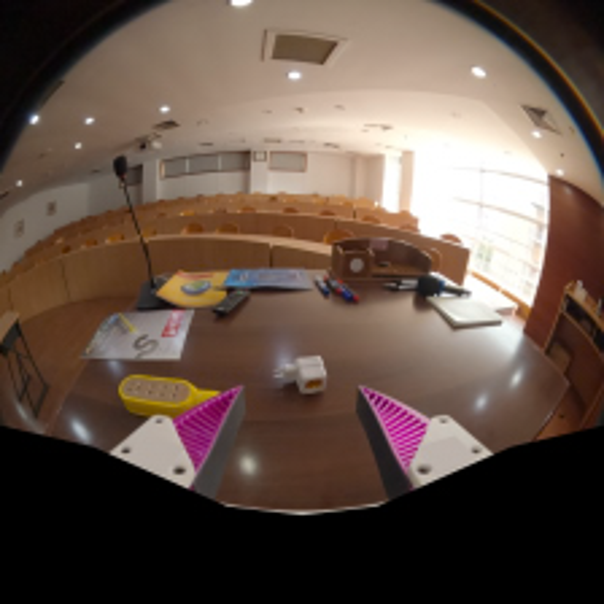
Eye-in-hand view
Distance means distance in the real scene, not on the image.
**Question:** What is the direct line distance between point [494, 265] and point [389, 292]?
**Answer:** about 478 centimeters

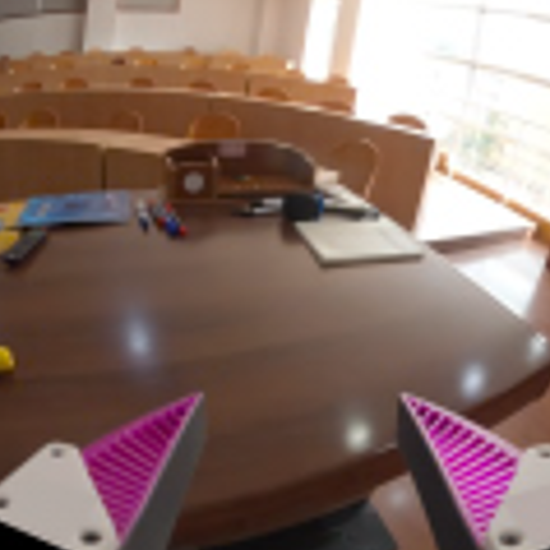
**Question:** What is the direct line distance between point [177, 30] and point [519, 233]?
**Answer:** about 642 centimeters

